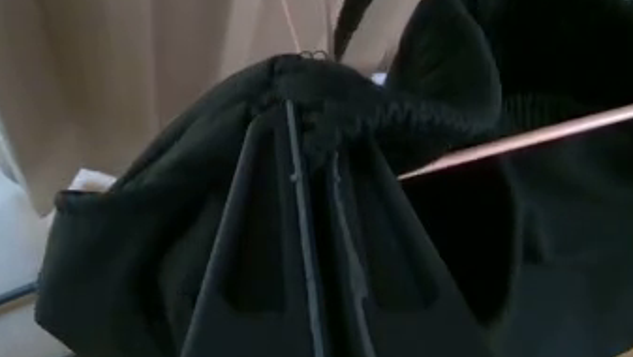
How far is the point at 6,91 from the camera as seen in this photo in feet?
2.854

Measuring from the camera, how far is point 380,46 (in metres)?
1.230

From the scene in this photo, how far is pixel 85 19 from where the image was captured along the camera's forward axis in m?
0.846

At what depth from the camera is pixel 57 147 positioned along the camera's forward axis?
1.105m

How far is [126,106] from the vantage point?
1.082m

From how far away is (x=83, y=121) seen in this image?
1074 mm

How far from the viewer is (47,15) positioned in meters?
0.812

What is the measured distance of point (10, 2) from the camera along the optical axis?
74.8 centimetres

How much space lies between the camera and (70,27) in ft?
2.784
